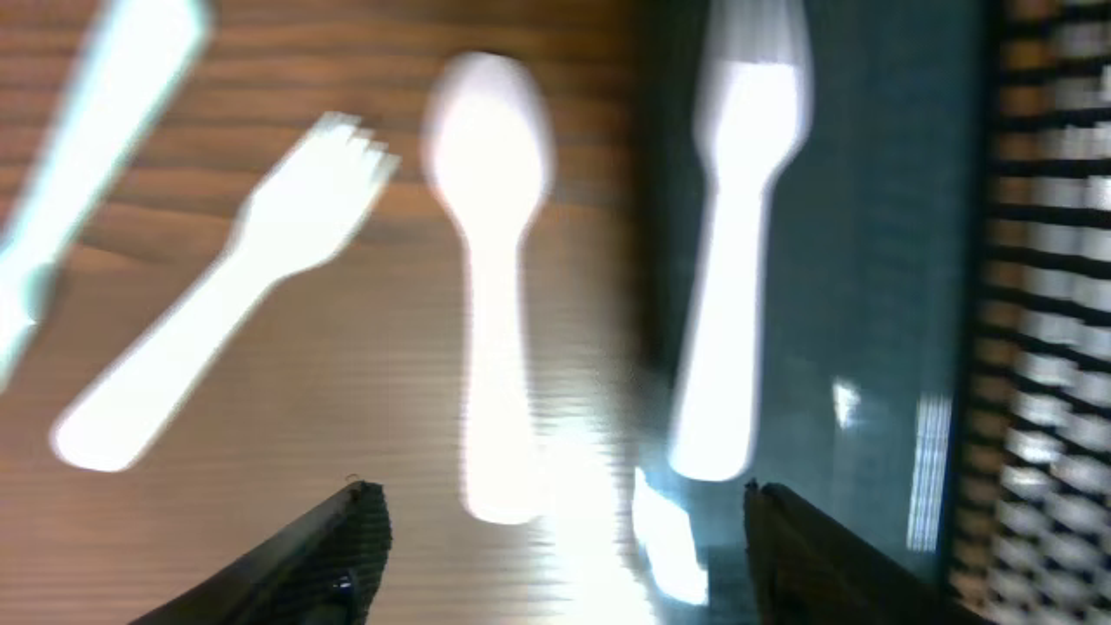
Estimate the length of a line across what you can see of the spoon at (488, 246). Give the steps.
Actual span ≈ 16.2 cm
Edges: (488, 54), (488, 521)
Span in the image = 521 - 54 = 467 px
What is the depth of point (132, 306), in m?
0.189
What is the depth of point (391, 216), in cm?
18.3
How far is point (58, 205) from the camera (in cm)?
17.7
